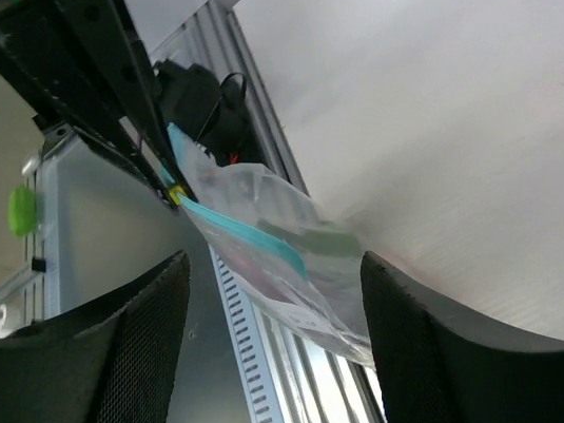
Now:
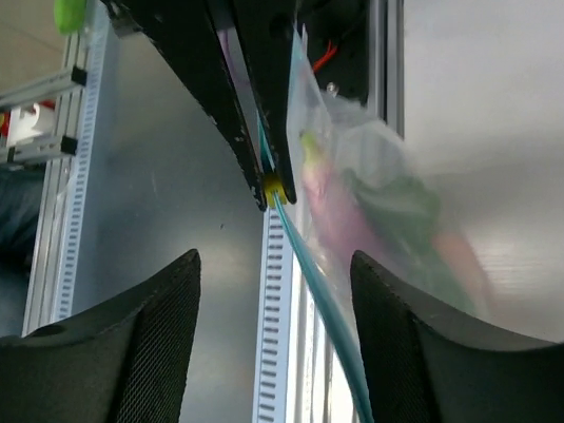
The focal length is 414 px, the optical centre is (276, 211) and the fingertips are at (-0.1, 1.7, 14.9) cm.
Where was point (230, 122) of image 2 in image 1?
[123, 143]
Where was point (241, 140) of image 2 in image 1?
[136, 155]
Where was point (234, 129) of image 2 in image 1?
[127, 147]
